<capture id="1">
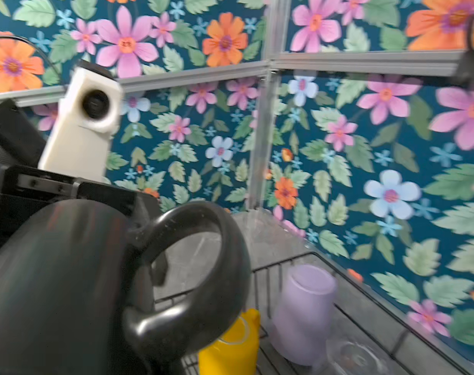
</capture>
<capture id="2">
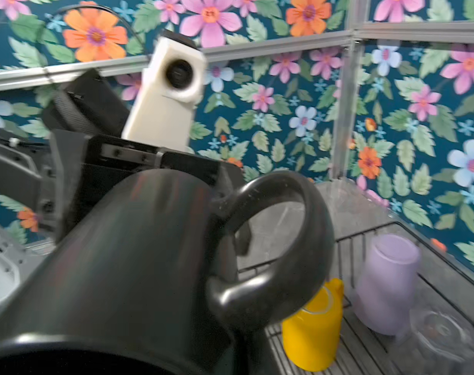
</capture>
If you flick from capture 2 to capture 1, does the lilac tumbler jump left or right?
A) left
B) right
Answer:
A)
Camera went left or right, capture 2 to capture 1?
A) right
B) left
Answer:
A)
